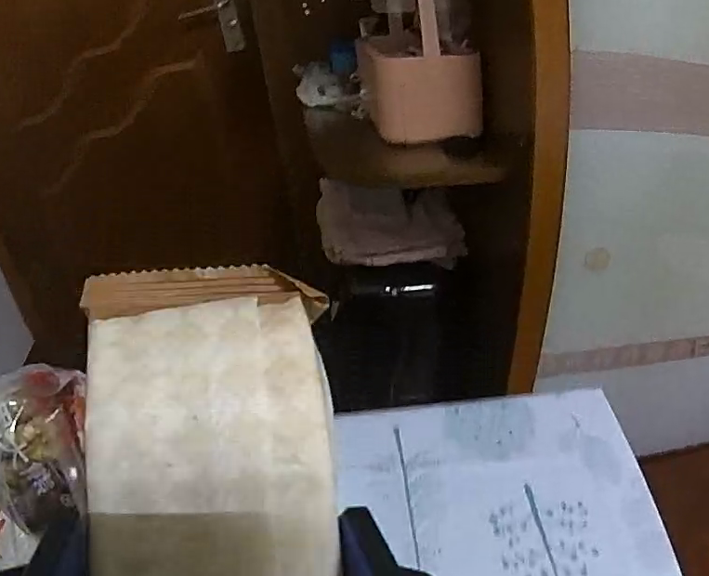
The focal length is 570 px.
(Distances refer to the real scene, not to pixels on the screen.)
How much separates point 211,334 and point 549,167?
740 millimetres

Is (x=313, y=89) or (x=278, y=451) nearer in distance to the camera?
(x=278, y=451)

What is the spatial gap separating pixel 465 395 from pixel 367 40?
765 millimetres

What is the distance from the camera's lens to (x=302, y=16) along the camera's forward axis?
1188mm

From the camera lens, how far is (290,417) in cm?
11.6

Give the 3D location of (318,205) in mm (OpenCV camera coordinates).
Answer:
(-85, -203, 1398)

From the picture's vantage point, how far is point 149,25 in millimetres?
1160

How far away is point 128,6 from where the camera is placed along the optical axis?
44.20 inches

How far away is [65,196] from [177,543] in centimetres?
148.1

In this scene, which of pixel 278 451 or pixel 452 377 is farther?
pixel 452 377

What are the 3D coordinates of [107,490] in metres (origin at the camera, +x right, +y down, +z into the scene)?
(-0.046, 0.038, 0.095)

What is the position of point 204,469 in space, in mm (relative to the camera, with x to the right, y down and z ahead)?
(-28, 35, 103)

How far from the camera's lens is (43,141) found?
1.26m

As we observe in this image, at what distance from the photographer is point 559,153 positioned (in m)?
0.76

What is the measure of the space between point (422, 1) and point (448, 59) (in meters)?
0.10

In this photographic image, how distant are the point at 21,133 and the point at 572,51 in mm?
1258

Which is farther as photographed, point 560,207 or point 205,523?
point 560,207

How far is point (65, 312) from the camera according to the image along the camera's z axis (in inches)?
61.01

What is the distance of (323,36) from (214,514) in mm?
1281

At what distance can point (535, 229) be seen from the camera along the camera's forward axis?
0.82 m

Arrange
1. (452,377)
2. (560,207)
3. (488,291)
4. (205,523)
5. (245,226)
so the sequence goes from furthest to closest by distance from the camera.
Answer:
1. (245,226)
2. (452,377)
3. (488,291)
4. (560,207)
5. (205,523)

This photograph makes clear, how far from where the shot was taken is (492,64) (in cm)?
81.1

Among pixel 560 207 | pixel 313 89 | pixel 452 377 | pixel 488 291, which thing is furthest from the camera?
pixel 452 377
